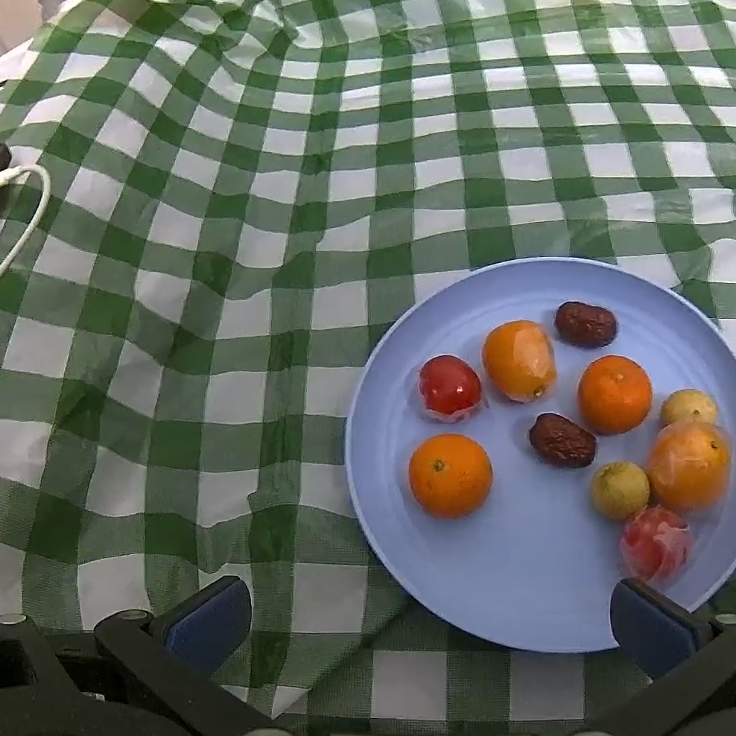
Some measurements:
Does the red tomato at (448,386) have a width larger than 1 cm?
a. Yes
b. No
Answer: a
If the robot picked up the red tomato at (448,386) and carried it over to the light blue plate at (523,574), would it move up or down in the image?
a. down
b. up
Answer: a
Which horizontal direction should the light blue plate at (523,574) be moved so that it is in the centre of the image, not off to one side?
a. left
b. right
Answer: a
